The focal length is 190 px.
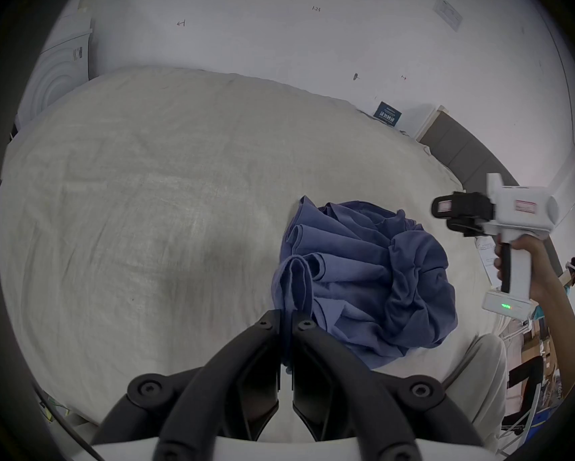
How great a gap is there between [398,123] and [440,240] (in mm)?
1024

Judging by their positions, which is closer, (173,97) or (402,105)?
(173,97)

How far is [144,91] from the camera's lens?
1.191 feet

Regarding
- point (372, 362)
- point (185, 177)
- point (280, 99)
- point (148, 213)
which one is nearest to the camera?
point (372, 362)

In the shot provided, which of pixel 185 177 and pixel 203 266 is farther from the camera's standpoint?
pixel 185 177

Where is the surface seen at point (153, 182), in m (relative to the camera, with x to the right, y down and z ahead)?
(-0.185, -0.067, 0.216)

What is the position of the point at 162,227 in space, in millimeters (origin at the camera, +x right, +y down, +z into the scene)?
(-144, -3, 190)

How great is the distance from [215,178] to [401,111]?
4.207 ft

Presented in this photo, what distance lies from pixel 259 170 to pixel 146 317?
253mm

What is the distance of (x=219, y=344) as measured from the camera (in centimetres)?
14.9

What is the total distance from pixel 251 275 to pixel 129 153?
287 millimetres

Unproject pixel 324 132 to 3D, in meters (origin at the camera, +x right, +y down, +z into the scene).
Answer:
(0.100, -0.261, 0.462)

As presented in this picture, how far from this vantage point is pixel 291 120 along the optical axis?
1.465ft

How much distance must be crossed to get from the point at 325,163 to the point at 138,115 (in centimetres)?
43.5

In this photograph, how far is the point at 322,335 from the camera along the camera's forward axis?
0.078 m

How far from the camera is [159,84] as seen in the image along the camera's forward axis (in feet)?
1.360

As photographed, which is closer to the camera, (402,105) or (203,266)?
(203,266)

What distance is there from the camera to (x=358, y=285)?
0.703 feet

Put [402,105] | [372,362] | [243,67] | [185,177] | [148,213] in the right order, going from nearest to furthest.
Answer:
1. [372,362]
2. [148,213]
3. [185,177]
4. [243,67]
5. [402,105]

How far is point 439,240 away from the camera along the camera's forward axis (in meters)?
0.380

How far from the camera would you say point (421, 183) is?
0.520 metres

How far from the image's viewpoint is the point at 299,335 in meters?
0.080

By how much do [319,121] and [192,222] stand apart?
1.599 feet
